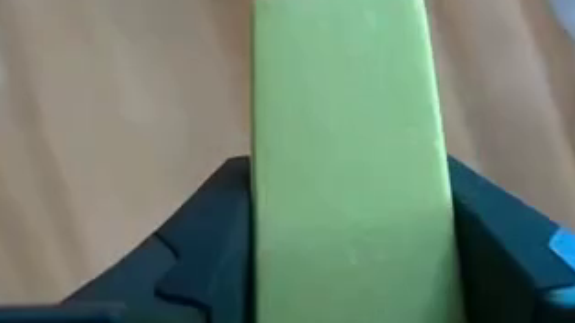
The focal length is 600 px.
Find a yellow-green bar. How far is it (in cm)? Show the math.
Location: (343, 83)
Edges: (253, 191), (449, 187)
Size in pixels = √((449 − 253)² + (191 − 187)²) = 196 px
Physical size ≈ 2.9 cm
Depth = focal length × physical size ÷ size in pixels = 600 × 2.9 ÷ 196 = 8.9 cm
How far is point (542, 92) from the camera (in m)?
0.278
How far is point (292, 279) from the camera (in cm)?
8.2
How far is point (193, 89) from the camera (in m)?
0.250
